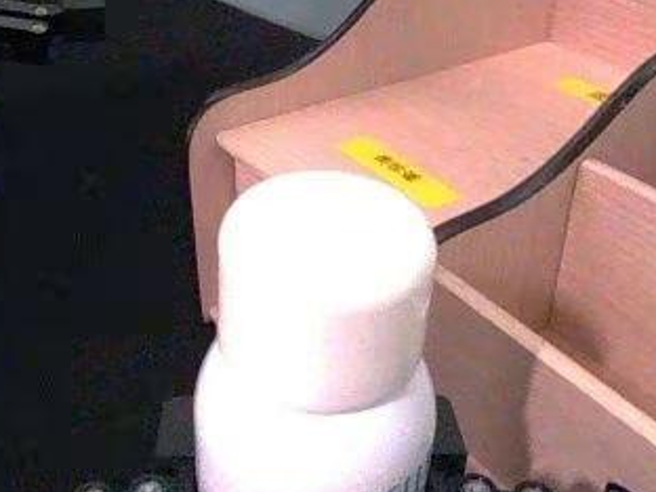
what's the real distance the bottle seen at (318, 358) to point (446, 242)
Report lengths in mm. Roughly is fine.
106 mm
what's the real distance point (539, 486) to point (253, 64)
Report lengths in mm. Roughly is fine.
458 mm
what's the real distance point (192, 101) to point (587, 9)
Report lengths in mm. Roughly is fine.
253 mm
what's the real distance point (608, 209) to point (221, 167)
Report lengths in mm. Roughly is fine.
134 mm
Please tell me the depth of point (587, 9) as seen from the camera. Report lengths in mm. Roughly is fine.
355 mm
